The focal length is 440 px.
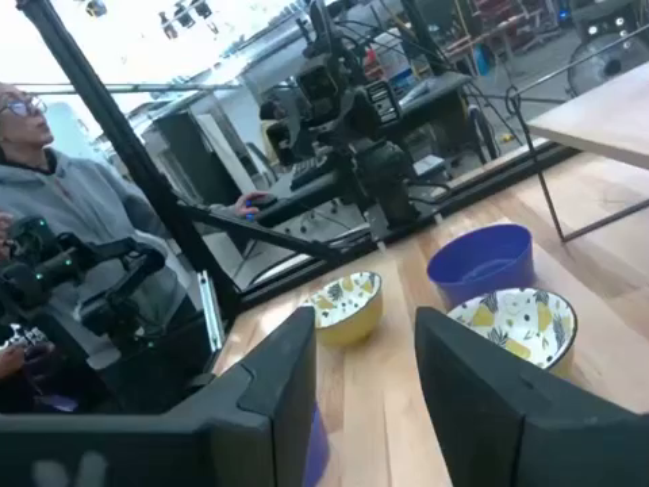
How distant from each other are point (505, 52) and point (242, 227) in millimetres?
3731

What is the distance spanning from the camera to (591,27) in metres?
3.142

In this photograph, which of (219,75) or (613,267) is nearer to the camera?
(613,267)

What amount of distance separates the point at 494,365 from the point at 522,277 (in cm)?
41.1

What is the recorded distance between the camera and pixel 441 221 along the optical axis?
738 millimetres

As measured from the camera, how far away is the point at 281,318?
2.339 ft

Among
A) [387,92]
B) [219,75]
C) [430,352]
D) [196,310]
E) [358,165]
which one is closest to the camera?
[430,352]

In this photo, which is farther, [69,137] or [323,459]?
[69,137]

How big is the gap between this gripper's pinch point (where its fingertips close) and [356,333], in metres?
0.415

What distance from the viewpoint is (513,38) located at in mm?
3657

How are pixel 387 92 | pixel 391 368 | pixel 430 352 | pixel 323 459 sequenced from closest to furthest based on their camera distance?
1. pixel 430 352
2. pixel 323 459
3. pixel 391 368
4. pixel 387 92

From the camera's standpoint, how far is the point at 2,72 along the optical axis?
10.701ft

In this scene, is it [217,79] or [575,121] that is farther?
[217,79]

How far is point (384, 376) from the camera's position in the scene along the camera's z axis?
447 mm

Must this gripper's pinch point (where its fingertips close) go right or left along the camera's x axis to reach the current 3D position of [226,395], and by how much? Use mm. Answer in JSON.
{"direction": "left", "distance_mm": 24}

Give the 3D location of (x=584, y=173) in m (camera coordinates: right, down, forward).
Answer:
(0.372, -0.100, 0.629)

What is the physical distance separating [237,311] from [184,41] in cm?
376.3

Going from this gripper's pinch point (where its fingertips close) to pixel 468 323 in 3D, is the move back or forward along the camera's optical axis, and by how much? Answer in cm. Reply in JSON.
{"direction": "forward", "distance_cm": 28.6}

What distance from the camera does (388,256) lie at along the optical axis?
2.365ft

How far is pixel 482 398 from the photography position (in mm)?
70

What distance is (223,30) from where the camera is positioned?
12.878 ft

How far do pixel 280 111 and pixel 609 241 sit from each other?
1.409 feet

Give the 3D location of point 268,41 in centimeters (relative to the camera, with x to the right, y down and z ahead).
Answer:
(-51.5, -185.1, 403.0)

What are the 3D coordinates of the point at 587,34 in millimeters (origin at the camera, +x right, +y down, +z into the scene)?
(1886, -1498, 3147)

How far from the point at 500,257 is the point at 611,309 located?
0.160 meters

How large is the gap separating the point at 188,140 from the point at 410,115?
116.37 inches

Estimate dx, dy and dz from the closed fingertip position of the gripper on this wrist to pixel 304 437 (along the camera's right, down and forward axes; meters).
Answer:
(-0.014, 0.018, -0.025)
